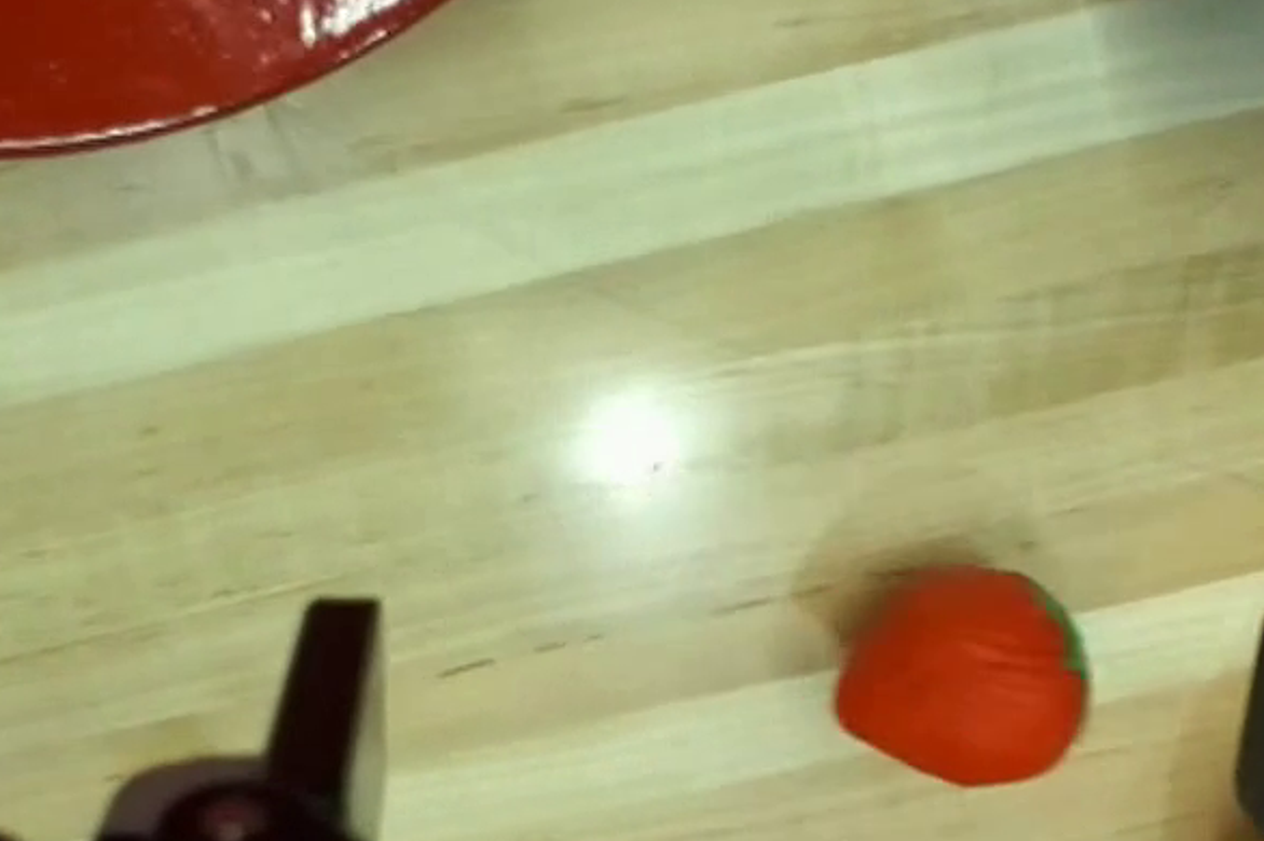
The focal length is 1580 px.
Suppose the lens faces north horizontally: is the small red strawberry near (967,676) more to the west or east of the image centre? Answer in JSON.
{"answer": "east"}
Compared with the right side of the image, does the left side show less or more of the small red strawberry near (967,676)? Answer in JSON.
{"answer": "less"}
